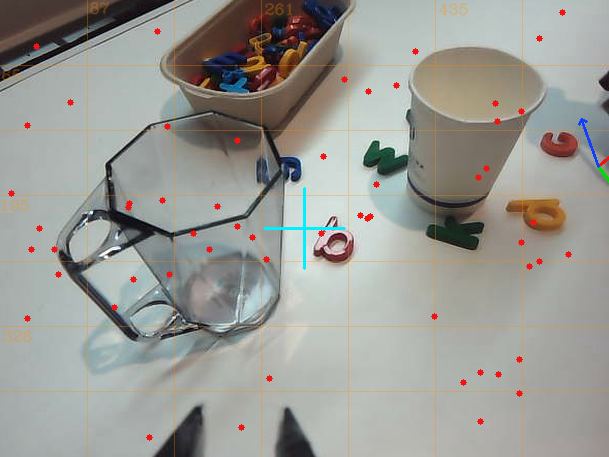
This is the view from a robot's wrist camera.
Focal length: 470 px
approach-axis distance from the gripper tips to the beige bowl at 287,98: 12.0 in.
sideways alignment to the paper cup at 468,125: Right: 4.0 in.
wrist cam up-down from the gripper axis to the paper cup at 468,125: Up: 0.5 in.
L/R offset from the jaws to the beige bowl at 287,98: Right: 0.3 in.
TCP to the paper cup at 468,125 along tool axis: 7.1 in.
